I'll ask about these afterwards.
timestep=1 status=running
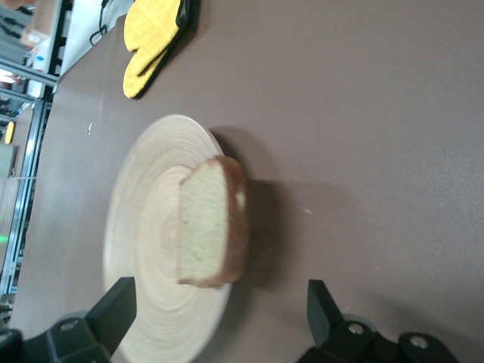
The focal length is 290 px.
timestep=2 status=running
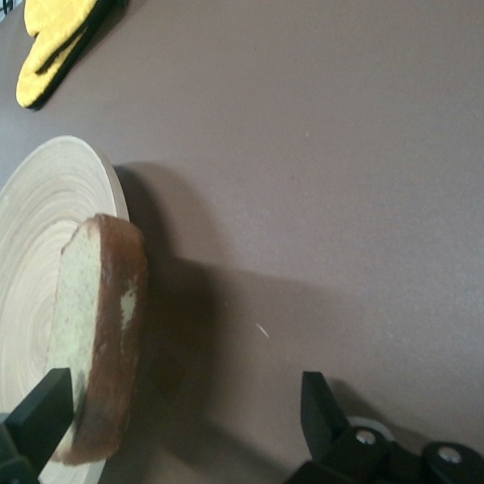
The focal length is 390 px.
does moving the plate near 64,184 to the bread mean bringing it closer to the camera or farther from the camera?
closer
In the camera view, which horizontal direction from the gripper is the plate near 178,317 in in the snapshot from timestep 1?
left
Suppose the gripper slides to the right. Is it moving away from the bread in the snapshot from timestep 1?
yep
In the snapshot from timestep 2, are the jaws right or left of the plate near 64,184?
right
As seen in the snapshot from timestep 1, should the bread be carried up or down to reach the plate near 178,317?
down
